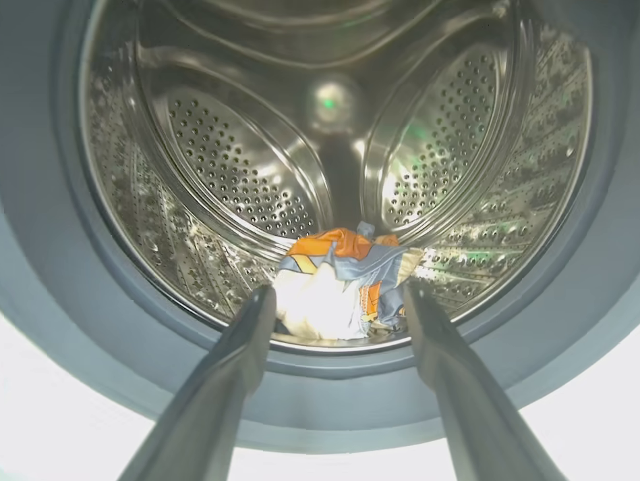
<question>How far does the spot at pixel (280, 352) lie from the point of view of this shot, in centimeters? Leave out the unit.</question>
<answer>27.9</answer>
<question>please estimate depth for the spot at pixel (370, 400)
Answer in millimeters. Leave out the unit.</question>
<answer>236</answer>
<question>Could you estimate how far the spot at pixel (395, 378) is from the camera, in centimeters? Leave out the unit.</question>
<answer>25.0</answer>
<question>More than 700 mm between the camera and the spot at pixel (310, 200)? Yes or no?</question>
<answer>No.</answer>
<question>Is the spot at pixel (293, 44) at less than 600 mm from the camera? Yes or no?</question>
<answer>Yes.</answer>
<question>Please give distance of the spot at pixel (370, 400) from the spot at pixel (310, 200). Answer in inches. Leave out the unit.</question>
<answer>12.3</answer>
